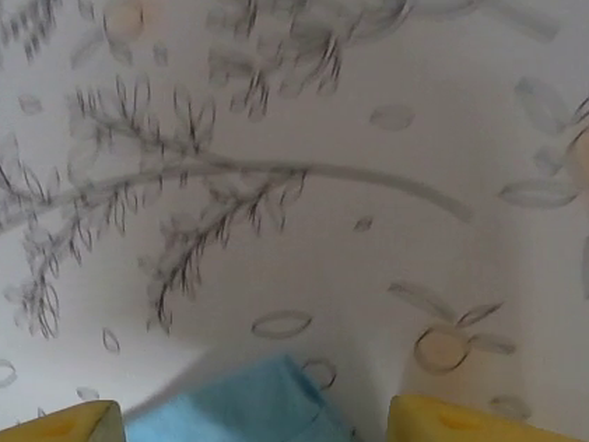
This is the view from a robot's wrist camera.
Checking: how far is point (384, 176) from my camera right now? Approximately 9.9cm.
Estimate how far point (24, 168) lies from point (139, 284) in the physical scene. 3.7cm or so.
what depth is point (297, 31) at Estimated at 10.3cm.
How far from the camera would you say point (554, 48) is? Approximately 9.4cm.
What distance separates point (24, 168) from the camera? Around 11.5cm.
Tell me if point (214, 308) is beyond 20cm from the camera. No.
How far from the camera would you say point (139, 284) is? 10.9cm.
Along the viewing direction, how far away is point (504, 319)? 9.6cm.
